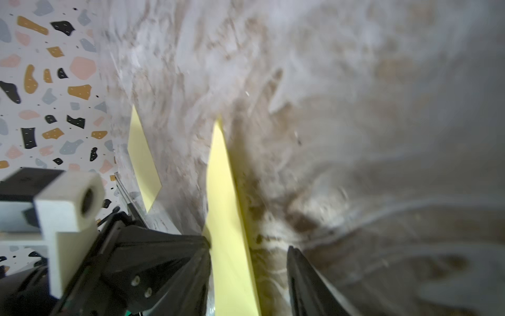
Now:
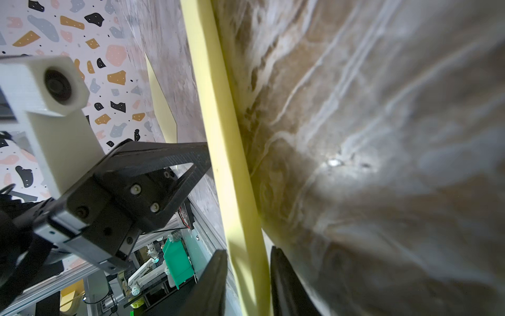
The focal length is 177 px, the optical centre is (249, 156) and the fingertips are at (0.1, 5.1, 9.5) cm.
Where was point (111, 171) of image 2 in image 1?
[119, 271]
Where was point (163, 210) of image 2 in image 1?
[155, 293]
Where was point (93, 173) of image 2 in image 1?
[101, 272]
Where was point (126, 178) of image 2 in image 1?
[130, 274]
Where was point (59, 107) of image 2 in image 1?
[83, 222]
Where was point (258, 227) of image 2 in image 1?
out of view
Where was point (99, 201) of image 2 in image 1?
[105, 300]
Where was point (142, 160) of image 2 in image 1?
[148, 257]
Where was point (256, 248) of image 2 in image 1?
out of view
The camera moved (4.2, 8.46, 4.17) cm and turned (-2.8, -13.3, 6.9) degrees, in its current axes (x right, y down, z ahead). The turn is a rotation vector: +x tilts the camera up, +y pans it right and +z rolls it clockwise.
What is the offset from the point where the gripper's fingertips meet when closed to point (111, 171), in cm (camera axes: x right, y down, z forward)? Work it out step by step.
Same point in image 1: (119, 271)
Lens distortion: small, but non-square pixels can throw off triangulation
Estimated depth ≈ 12.5 cm
Right of the camera = (x - centre x) · depth / focal length = (111 - 249) · 12.5 / 177 = -9.7 cm
Down from the camera = (y - centre y) · depth / focal length = (171 - 156) · 12.5 / 177 = 1.1 cm
From the fingertips = (right, down, depth) - fingertips = (-9.7, 1.1, 12.5) - (0.1, 5.1, 9.5) = (-9.8, -4.0, 3.0) cm
Between the fingers? no
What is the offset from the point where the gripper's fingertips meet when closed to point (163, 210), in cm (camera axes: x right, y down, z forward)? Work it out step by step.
Same point in image 1: (155, 293)
Lens distortion: small
With the camera's turn undone = (155, 293) rotated by (2.8, 13.3, -6.9) degrees = (219, 277)
Shift in y = 277 - 210 = 67 px
Pixels from centre = 277 - 156 = 121 px
Depth = (focal length · move down - pixels from centre · move ahead) / shift = (177 · 8.46 - 121 · 4.17) / 67 = (1497.42 - 504.57) / 67 = 992.85 / 67 = 14.8 cm
Right of the camera ≈ -7.2 cm
Down from the camera ≈ 4.2 cm
From the fingertips = (right, down, depth) - fingertips = (-7.2, 4.2, 14.8) - (0.1, 5.1, 9.5) = (-7.3, -0.9, 5.3) cm
Between the fingers? no
